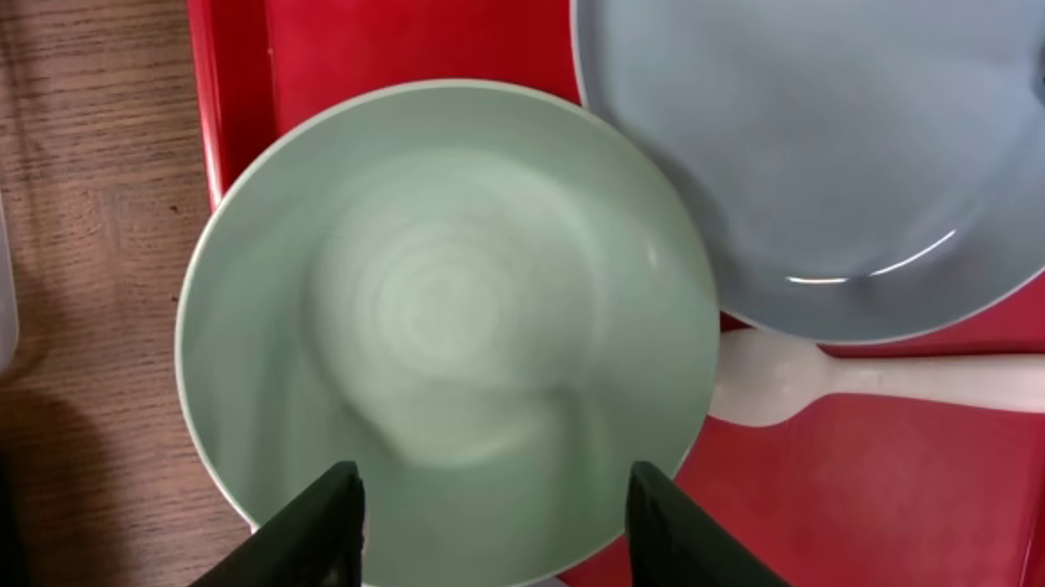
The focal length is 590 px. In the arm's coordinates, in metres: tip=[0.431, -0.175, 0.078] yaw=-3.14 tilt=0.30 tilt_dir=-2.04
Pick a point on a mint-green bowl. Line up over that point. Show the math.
Mint-green bowl: at (449, 318)
Where the gripper would land: (458, 347)
Offset right in the picture ≈ -0.003 m
Offset up in the picture ≈ 0.009 m
Picture right, in the arm's axes = (cos(yaw), sin(yaw)) = (cos(-3.14), sin(-3.14)) = (-1.000, -0.002)
Picture up, in the arm's axes = (-sin(yaw), cos(yaw)) = (0.002, -1.000)
Move = offset right × picture right + offset up × picture up = -0.003 × (-1.000, -0.002) + 0.009 × (0.002, -1.000) = (0.003, -0.009) m
Goal = tip + move = (0.431, -0.175) + (0.003, -0.009) = (0.434, -0.184) m
Distance to move = √(0.003² + (-0.009)²) = 0.009 m
Lined up to begin with (within 0.02 m)? 0.009 < 0.02, so yes
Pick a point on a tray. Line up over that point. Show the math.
Tray: at (891, 498)
Where the gripper would land: (458, 347)
Offset right in the picture ≈ 0.162 m
Offset up in the picture ≈ -0.065 m
Picture right, in the arm's axes = (cos(yaw), sin(yaw)) = (cos(-3.14), sin(-3.14)) = (-1.000, -0.002)
Picture up, in the arm's axes = (-sin(yaw), cos(yaw)) = (0.002, -1.000)
Move = offset right × picture right + offset up × picture up = 0.162 × (-1.000, -0.002) + (-0.065) × (0.002, -1.000) = (-0.162, 0.065) m
Goal = tip + move = (0.431, -0.175) + (-0.162, 0.065) = (0.269, -0.110) m
Distance to move = √((-0.162)² + 0.065²) = 0.175 m
Lined up to begin with (within 0.02 m)? 0.175 ≥ 0.02, so no
